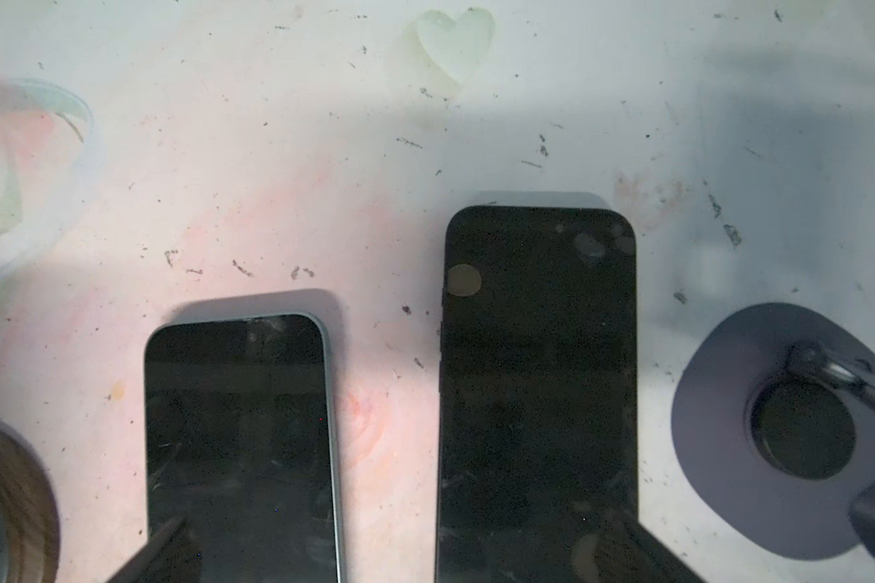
In this image, the depth of the black phone at 540,326 is roughly 168 mm.
In the left-right direction, the black phone at 540,326 is displaced from the claw by 58 mm to the right.
